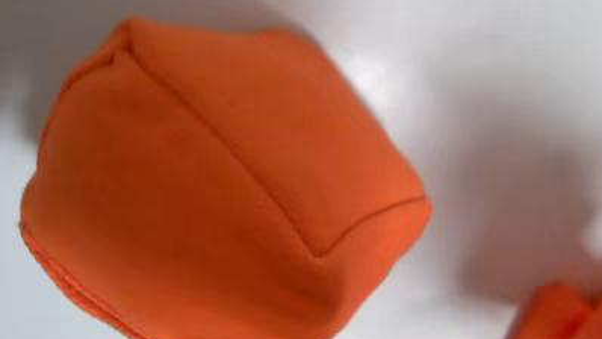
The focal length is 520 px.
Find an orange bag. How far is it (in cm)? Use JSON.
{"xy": [218, 203], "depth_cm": 8.6}
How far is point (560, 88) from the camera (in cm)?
14.5
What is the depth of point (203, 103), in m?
0.090
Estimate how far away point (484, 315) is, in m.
0.180
